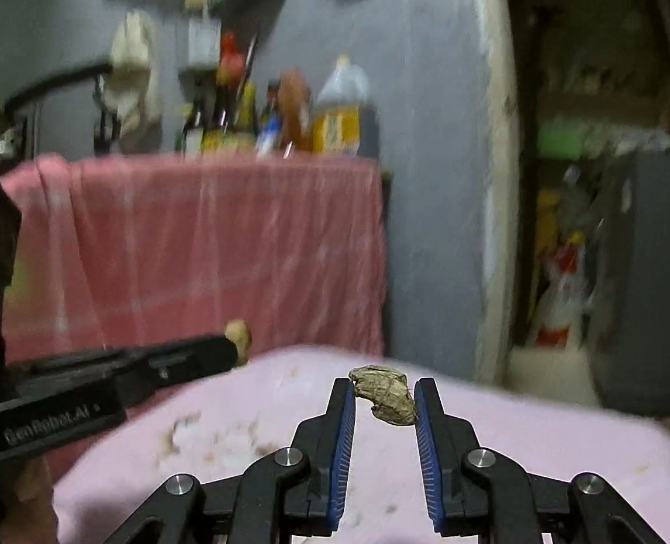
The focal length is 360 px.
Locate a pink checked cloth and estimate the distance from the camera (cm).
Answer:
(195, 246), 37.5 cm

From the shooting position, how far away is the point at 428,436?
0.280 feet

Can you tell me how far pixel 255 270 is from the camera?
1.486 feet

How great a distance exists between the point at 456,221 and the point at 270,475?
2.253 ft

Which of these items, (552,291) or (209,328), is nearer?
(209,328)

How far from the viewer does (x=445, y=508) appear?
0.202 ft

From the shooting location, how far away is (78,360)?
14.2 cm

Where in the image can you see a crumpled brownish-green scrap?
(386, 394)

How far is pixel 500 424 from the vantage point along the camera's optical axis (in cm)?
26.4

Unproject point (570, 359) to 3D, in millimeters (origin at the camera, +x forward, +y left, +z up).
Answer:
(1251, -988, -363)

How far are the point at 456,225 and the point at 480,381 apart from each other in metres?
0.351

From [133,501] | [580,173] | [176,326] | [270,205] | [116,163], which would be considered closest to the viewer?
[133,501]

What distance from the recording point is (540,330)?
4.609 ft

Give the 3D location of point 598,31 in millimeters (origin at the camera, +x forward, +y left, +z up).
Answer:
(1204, -1336, 1346)

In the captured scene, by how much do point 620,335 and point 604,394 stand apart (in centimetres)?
21.6

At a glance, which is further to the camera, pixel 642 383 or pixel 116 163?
pixel 642 383

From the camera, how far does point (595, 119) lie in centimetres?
136.8

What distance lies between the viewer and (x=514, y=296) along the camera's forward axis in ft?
2.340

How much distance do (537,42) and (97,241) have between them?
211.3cm
